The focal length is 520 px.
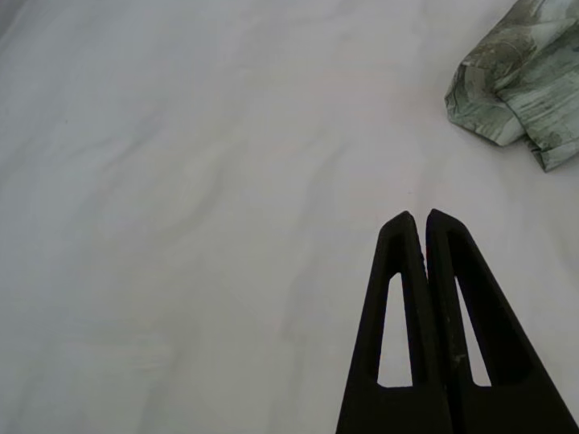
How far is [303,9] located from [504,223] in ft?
0.793

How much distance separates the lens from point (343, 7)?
0.433m

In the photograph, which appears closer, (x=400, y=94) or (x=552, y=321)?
(x=552, y=321)

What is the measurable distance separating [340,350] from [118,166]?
0.588ft

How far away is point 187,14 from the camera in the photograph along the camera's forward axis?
42.3cm

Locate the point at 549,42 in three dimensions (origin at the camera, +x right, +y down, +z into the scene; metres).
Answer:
(0.176, -0.120, 0.340)

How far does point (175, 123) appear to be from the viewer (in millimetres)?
363

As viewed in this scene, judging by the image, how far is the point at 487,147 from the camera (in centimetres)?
34.2

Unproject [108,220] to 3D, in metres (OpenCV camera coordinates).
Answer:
(-0.103, 0.003, 0.323)

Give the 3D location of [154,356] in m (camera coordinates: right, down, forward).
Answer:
(-0.069, 0.073, 0.280)

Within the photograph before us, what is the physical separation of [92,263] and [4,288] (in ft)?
0.155

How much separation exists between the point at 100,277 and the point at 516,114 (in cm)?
27.5

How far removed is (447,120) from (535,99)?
0.198 feet

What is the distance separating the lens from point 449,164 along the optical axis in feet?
1.103

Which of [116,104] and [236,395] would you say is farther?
[116,104]

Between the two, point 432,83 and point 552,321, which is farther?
point 432,83

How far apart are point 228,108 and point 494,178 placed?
0.184 meters

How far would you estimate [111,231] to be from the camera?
1.047 ft

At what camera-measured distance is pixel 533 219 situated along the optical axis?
0.305 meters

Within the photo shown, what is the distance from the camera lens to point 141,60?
395 millimetres

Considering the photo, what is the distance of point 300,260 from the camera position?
304 mm
